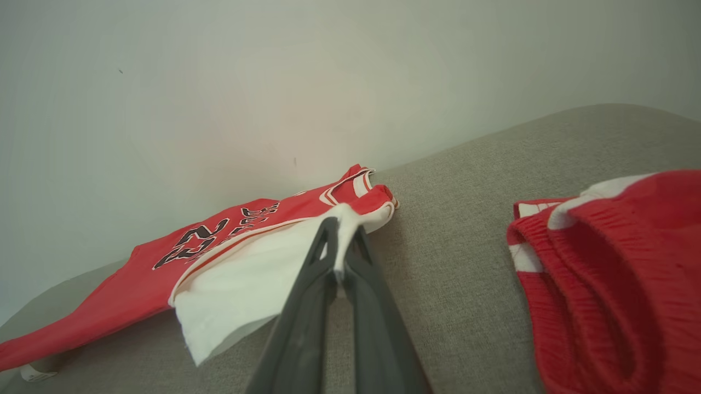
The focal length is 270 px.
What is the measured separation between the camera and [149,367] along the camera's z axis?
0.659ft

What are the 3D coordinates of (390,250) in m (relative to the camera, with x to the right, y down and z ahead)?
(0.030, 0.040, 0.198)

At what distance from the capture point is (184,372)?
186 mm

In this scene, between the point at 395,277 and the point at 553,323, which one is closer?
the point at 553,323

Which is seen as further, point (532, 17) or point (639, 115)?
point (532, 17)

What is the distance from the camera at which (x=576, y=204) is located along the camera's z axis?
11.4cm

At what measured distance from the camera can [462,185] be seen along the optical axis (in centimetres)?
22.2

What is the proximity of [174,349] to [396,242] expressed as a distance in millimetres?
194

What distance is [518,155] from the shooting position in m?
0.225

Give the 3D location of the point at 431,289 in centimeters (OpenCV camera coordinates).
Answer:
(5.0, 5.7, 16.4)

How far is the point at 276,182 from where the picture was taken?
442 mm

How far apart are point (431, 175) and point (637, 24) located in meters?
0.334

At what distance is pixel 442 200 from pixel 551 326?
0.380ft

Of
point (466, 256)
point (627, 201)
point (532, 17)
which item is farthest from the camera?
point (532, 17)

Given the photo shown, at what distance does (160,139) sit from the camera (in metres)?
0.402

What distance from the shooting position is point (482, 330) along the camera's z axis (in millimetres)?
138

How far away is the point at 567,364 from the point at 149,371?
26.6 centimetres
